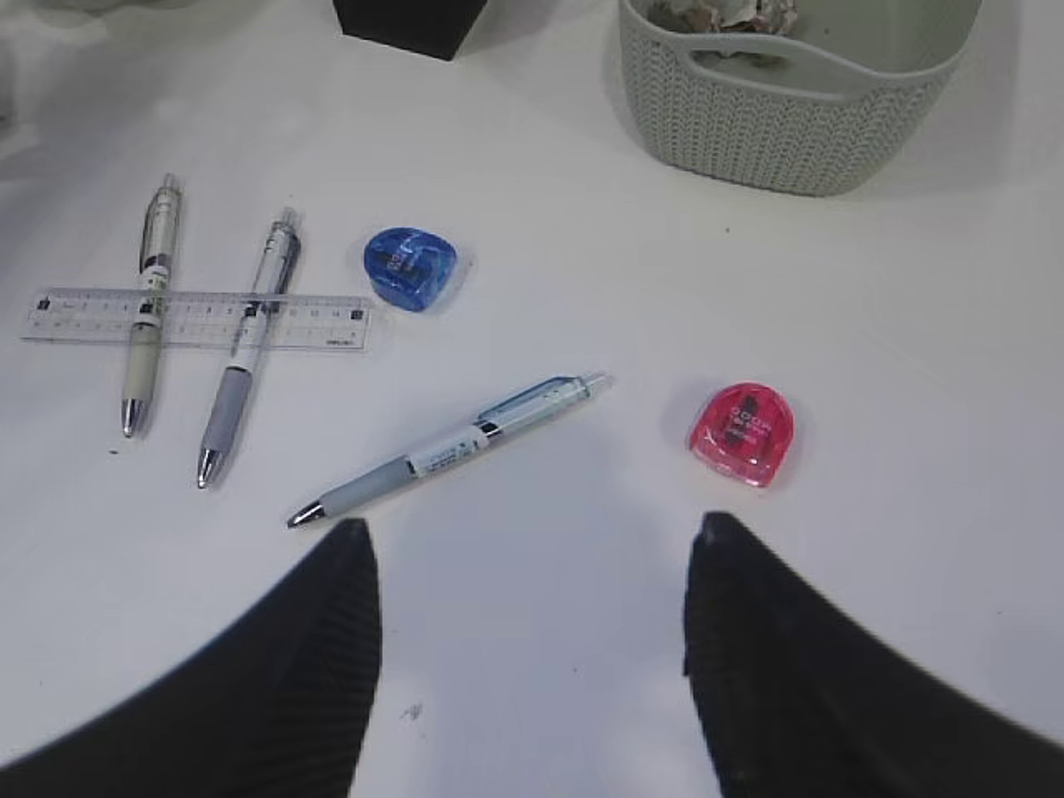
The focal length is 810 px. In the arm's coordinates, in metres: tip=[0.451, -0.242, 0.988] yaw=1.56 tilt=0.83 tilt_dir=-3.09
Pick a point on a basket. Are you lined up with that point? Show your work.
Basket: at (803, 120)
Where the gripper would land if lowered vertically: (553, 647)
Gap right in the picture ~ 0.113 m
Gap up in the picture ~ 0.210 m
Picture right, in the arm's axes = (cos(yaw), sin(yaw)) = (cos(1.56), sin(1.56)) = (0.011, 1.000)
Picture up, in the arm's axes = (-sin(yaw), cos(yaw)) = (-1.000, 0.011)
Move = gap right * picture right + gap up * picture up = 0.113 * (0.011, 1.000) + 0.210 * (-1.000, 0.011) = (-0.209, 0.115) m
Goal = tip + move = (0.451, -0.242) + (-0.209, 0.115) = (0.242, -0.127) m
Distance to move = sqrt((-0.209)**2 + 0.115**2) = 0.239 m
Lined up (within 0.02 m)? 0.239 >= 0.02, so no
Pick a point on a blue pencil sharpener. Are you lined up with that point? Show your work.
Blue pencil sharpener: at (408, 261)
Where the gripper would land if lowered vertically: (553, 647)
Gap right in the picture ~ -0.065 m
Gap up in the picture ~ 0.173 m
Picture right, in the arm's axes = (cos(yaw), sin(yaw)) = (cos(1.56), sin(1.56)) = (0.011, 1.000)
Picture up, in the arm's axes = (-sin(yaw), cos(yaw)) = (-1.000, 0.011)
Move = gap right * picture right + gap up * picture up = -0.065 * (0.011, 1.000) + 0.173 * (-1.000, 0.011) = (-0.174, -0.063) m
Goal = tip + move = (0.451, -0.242) + (-0.174, -0.063) = (0.277, -0.305) m
Distance to move = sqrt((-0.174)**2 + (-0.063)**2) = 0.185 m
Lined up (within 0.02 m)? 0.185 >= 0.02, so no
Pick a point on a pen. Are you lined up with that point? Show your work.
Pen: at (541, 403)
Where the gripper would land if lowered vertically: (553, 647)
Gap right in the picture ~ -0.003 m
Gap up in the picture ~ 0.101 m
Picture right, in the arm's axes = (cos(yaw), sin(yaw)) = (cos(1.56), sin(1.56)) = (0.011, 1.000)
Picture up, in the arm's axes = (-sin(yaw), cos(yaw)) = (-1.000, 0.011)
Move = gap right * picture right + gap up * picture up = -0.003 * (0.011, 1.000) + 0.101 * (-1.000, 0.011) = (-0.101, -0.002) m
Goal = tip + move = (0.451, -0.242) + (-0.101, -0.002) = (0.350, -0.244) m
Distance to move = sqrt((-0.101)**2 + (-0.002)**2) = 0.101 m
Lined up (within 0.02 m)? 0.101 >= 0.02, so no
